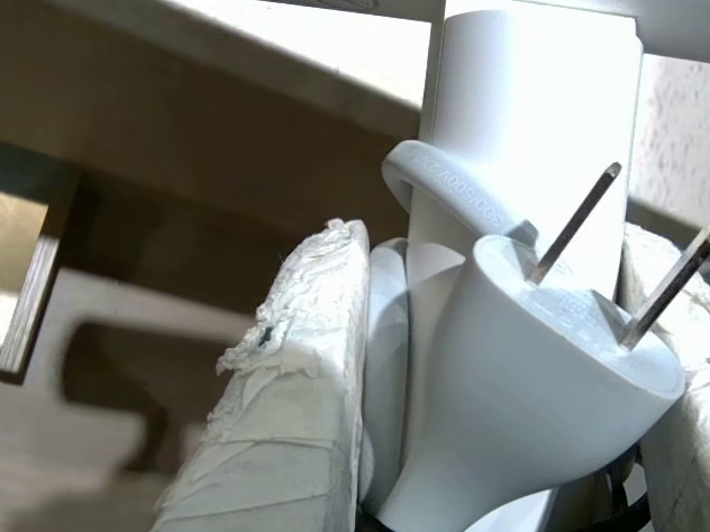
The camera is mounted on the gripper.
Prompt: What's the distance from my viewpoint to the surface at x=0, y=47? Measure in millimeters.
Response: The estimated depth of the surface at x=0, y=47 from the camera is 398 mm.

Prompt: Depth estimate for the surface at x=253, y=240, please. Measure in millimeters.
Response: Relative to the camera, the surface at x=253, y=240 sits at a depth of 873 mm.

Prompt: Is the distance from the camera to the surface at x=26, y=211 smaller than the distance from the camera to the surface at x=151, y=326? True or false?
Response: False

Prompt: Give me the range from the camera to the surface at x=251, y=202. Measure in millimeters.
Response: The camera sees the surface at x=251, y=202 at a depth of 597 mm.

